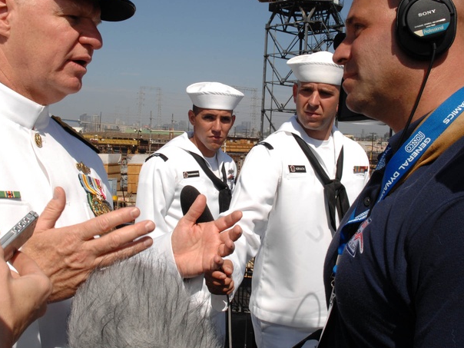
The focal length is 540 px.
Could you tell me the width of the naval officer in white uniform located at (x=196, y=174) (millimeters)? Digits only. 394
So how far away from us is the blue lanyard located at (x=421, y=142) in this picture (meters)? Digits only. 0.721
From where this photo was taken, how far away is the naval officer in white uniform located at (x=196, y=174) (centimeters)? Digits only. 227.8
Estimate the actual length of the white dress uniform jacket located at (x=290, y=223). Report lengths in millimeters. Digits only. 625
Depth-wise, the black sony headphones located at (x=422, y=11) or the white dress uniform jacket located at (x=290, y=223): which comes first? black sony headphones
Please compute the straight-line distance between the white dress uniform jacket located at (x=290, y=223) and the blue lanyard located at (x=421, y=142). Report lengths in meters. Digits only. 0.965
